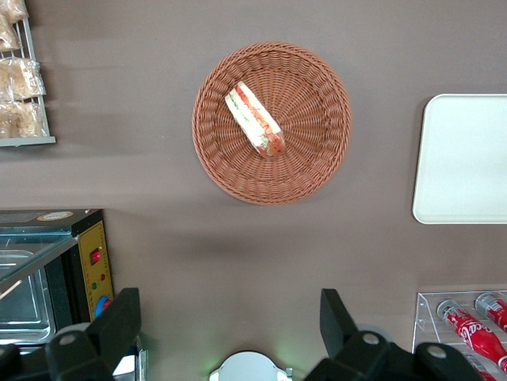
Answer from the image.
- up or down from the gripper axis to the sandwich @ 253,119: up
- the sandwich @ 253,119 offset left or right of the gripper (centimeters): right by 1.1
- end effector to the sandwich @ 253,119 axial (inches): 14.8
